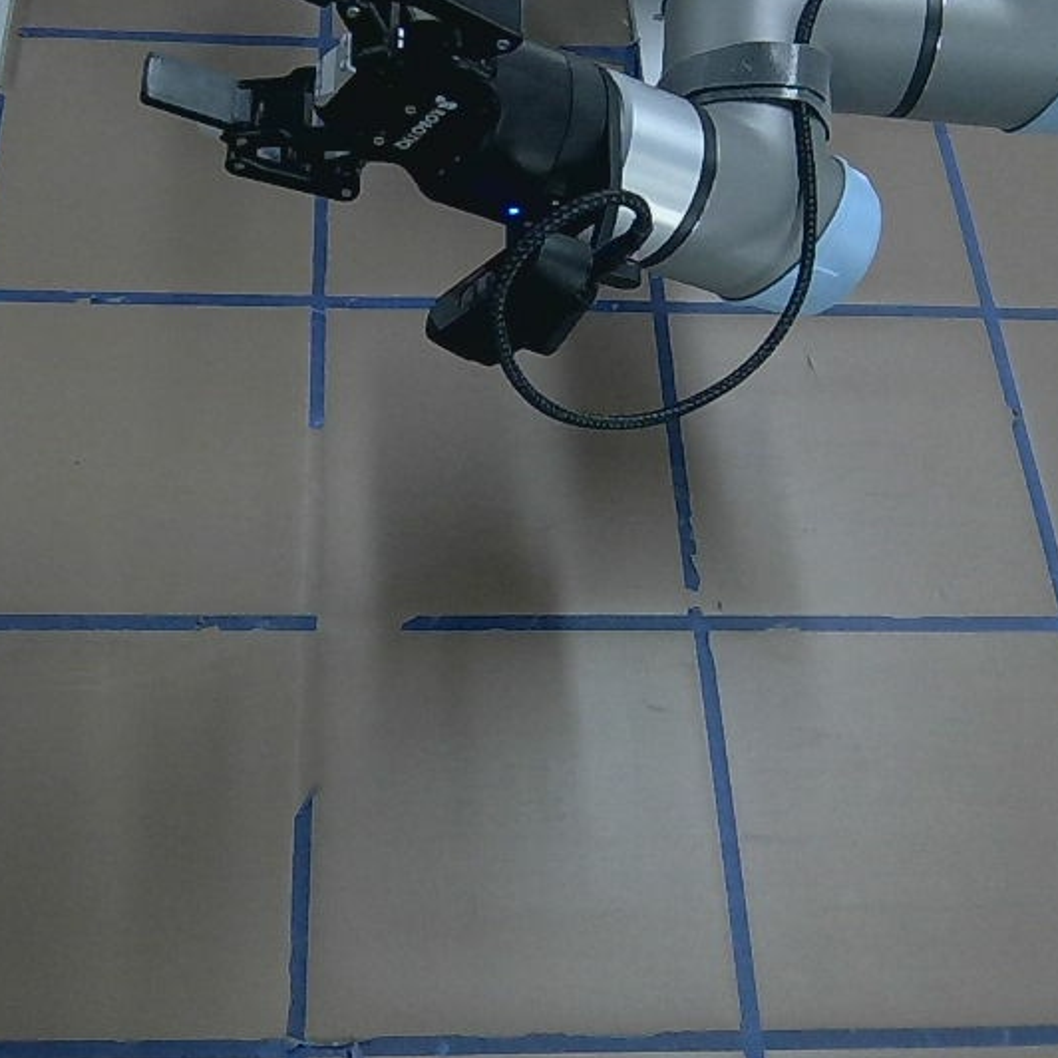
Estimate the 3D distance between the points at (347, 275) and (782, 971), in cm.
52.8
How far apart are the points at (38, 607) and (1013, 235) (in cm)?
74.5
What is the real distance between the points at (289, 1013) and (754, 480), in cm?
43.8
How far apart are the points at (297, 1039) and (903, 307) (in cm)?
63.4
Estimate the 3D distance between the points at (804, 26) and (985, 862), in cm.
49.3
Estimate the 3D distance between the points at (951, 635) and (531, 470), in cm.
28.2
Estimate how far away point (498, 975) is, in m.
0.754
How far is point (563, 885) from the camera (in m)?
0.781
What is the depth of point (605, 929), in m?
0.770
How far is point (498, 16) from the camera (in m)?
0.494
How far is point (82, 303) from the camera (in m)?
0.956
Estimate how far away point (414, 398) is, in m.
0.935
